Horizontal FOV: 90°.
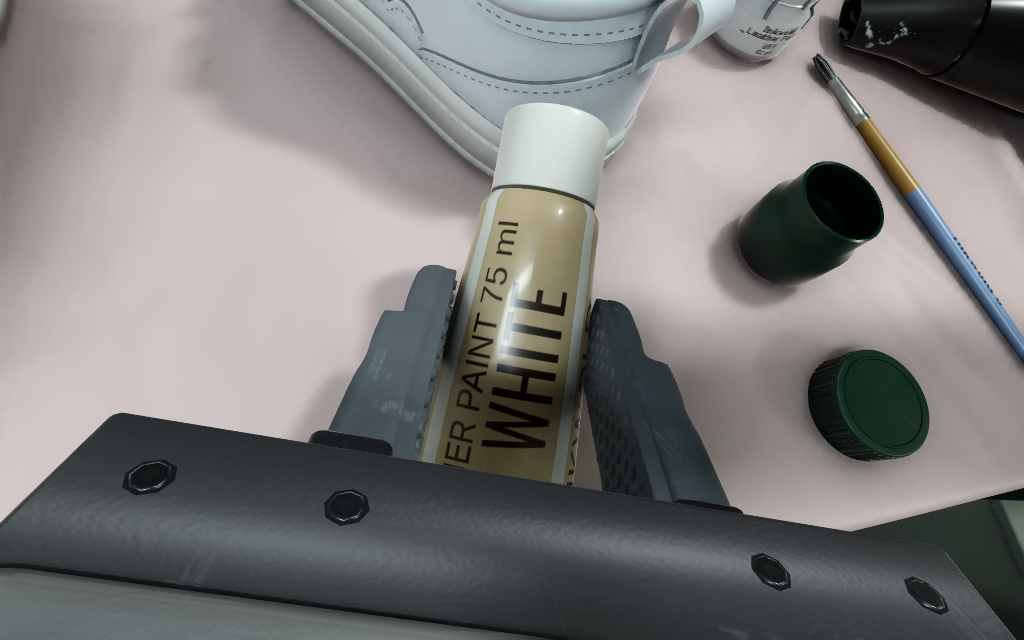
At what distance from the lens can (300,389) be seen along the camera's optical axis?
18.0cm

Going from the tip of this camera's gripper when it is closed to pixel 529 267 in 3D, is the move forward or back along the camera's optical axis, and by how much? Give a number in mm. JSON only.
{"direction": "back", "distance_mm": 22}

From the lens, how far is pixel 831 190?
8.98 inches

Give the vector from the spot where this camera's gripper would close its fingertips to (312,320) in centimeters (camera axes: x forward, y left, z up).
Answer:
(3.7, 7.6, -0.2)

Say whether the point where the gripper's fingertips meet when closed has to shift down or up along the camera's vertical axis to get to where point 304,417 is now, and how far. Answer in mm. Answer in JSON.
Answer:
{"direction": "down", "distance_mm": 36}

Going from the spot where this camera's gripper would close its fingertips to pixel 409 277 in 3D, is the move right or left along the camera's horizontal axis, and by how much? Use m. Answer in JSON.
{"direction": "left", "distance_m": 0.043}

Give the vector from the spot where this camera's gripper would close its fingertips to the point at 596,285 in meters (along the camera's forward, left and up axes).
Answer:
(0.068, -0.034, 0.013)

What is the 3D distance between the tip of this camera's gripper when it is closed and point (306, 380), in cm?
8.4

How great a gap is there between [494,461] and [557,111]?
93mm

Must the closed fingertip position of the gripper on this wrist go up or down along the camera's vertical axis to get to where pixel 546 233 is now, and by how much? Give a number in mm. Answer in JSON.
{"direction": "up", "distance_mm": 20}

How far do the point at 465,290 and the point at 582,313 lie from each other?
0.105 ft

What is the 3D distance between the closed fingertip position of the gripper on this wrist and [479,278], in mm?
22

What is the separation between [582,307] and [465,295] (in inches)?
1.24

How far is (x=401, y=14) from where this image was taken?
19.2cm

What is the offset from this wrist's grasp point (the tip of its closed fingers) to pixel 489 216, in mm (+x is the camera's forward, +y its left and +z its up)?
(-17, 8, 25)

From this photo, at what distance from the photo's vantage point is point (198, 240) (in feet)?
0.62

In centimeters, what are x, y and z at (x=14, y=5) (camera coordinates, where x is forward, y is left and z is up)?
(20.6, 19.8, 12.5)

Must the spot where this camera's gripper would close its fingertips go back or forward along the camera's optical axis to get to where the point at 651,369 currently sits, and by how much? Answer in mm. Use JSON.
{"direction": "back", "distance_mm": 33}

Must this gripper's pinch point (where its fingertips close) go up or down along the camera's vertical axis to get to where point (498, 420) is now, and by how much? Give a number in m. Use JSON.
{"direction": "down", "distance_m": 0.028}

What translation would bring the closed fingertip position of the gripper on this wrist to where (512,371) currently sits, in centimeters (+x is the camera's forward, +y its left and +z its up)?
(-2.0, 0.2, -1.5)
